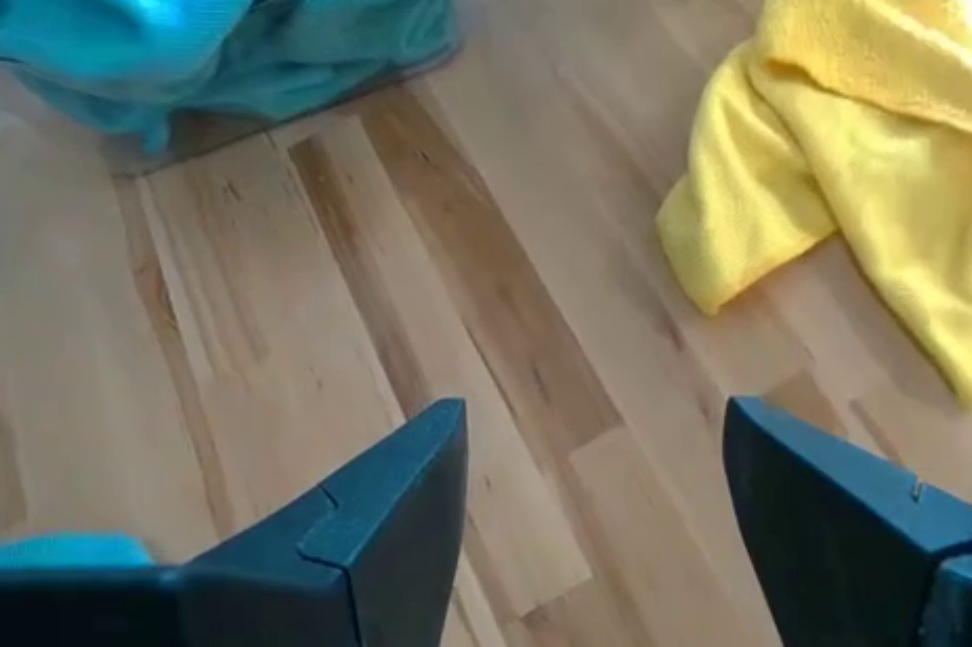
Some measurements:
1. Is it true that the part of the teal towel seen at (70, 549) is anywhere but the left half of the image?
No
2. Is the teal towel seen at (70, 549) more or less of a hazard to an arm working on the right side of the view than to one on the left?
Less
